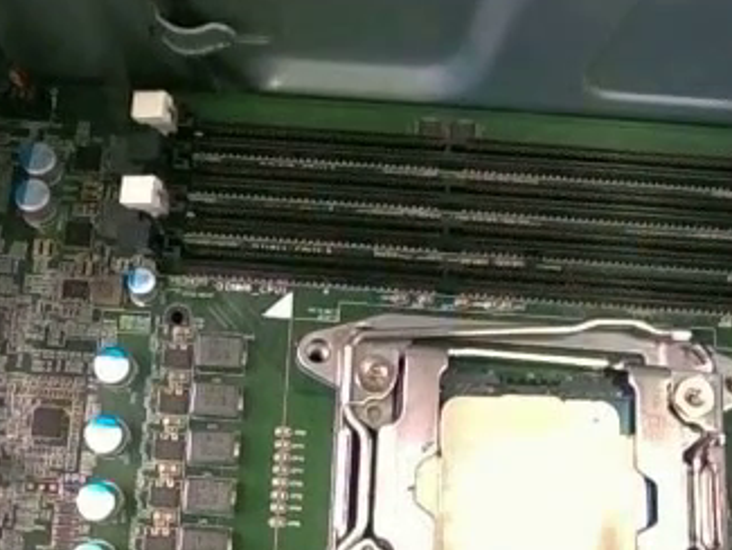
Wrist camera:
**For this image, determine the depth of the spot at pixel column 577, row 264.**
21.4 cm

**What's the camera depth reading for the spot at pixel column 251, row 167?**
21.1 cm

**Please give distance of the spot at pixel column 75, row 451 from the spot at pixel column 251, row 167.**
7.7 cm

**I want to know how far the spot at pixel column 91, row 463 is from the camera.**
18.9 cm

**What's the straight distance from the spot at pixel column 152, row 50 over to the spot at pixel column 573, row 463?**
13.1 cm

